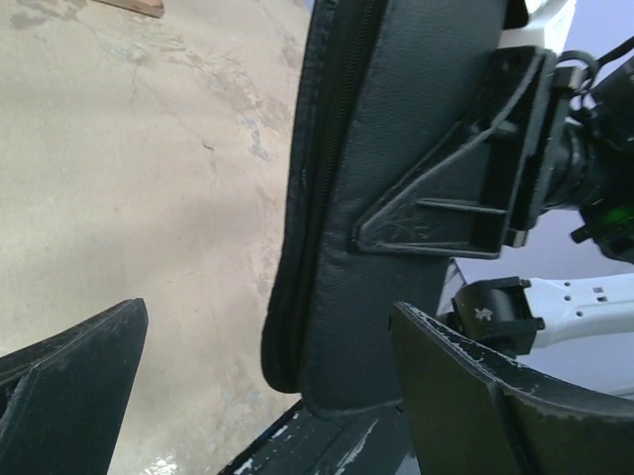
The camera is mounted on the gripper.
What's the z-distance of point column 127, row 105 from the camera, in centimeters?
It's roughly 36.2 centimeters from the lens.
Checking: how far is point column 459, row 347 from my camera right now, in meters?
The depth is 0.102 meters.
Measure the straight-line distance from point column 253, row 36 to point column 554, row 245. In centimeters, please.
Approximately 57.5 centimeters.
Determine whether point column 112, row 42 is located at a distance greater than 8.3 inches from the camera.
yes
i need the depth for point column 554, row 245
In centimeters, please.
It's 71.7 centimeters away.
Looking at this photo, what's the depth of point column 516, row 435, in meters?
About 0.069 meters.
